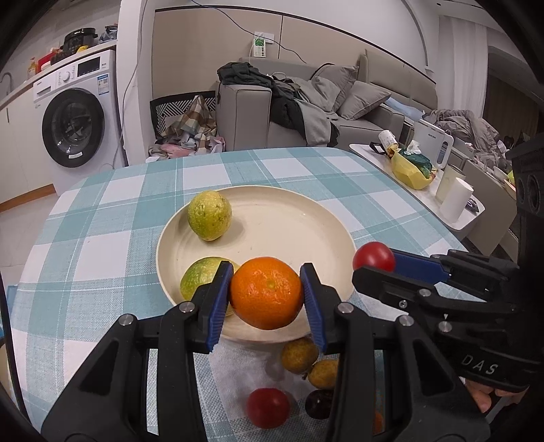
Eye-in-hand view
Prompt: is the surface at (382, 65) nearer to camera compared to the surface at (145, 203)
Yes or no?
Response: No

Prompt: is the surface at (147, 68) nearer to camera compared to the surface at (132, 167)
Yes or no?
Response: No

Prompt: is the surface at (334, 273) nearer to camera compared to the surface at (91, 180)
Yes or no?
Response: Yes

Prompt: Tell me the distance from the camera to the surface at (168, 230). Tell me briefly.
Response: Looks like 23.2 cm.

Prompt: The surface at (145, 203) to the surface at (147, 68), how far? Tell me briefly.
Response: 155.0 cm

